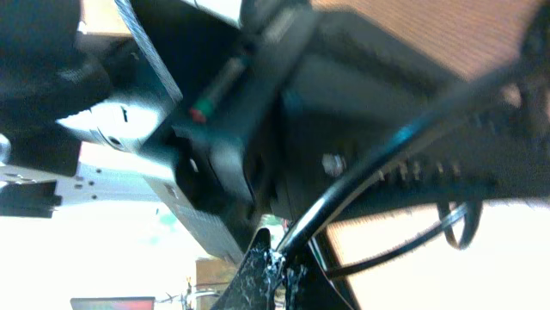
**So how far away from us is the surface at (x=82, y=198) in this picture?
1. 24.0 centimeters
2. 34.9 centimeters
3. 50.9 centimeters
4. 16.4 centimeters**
2. 34.9 centimeters

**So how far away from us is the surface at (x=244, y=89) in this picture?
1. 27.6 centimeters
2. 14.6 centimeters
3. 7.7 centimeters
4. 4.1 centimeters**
3. 7.7 centimeters

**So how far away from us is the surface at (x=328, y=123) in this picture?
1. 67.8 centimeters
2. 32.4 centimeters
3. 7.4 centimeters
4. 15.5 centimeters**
3. 7.4 centimeters

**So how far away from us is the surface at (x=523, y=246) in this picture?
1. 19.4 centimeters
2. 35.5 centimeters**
1. 19.4 centimeters

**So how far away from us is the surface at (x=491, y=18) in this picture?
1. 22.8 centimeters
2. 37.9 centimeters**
1. 22.8 centimeters

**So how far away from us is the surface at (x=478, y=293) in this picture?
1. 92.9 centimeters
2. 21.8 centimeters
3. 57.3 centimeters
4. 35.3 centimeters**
2. 21.8 centimeters

